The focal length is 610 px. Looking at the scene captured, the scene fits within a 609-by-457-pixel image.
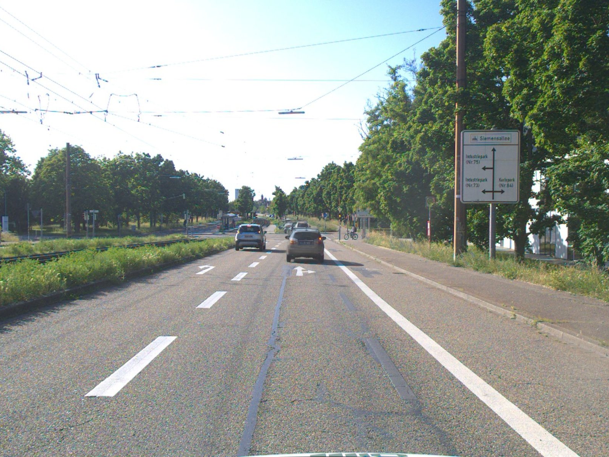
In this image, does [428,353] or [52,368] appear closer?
[52,368]

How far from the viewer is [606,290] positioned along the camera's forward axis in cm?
1320

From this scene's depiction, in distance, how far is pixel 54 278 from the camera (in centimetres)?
1245

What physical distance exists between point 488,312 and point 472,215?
2090 cm

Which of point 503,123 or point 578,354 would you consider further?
point 503,123

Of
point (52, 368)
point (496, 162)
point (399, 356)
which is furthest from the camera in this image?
point (496, 162)

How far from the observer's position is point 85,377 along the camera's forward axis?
20.0 ft

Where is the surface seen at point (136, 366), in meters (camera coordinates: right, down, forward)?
(-1.78, 1.39, 6.58)

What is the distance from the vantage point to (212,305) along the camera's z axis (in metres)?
11.7

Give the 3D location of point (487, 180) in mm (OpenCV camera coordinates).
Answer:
(6720, -1675, 22339)

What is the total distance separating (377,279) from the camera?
60.0 ft

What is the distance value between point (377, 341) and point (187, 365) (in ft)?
8.73

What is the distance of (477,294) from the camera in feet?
44.8

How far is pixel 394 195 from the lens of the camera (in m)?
39.5

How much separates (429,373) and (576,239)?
52.5 ft

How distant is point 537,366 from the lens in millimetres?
6815

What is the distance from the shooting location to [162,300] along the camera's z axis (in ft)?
40.1

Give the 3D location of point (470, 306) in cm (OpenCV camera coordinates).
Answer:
(328, 148, 1207)

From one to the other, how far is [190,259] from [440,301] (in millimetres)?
15742

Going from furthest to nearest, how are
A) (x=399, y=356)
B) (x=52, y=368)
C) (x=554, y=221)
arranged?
(x=554, y=221) → (x=399, y=356) → (x=52, y=368)

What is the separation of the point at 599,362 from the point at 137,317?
22.8 feet

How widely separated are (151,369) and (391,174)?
3297 centimetres

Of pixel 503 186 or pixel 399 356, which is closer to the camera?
pixel 399 356
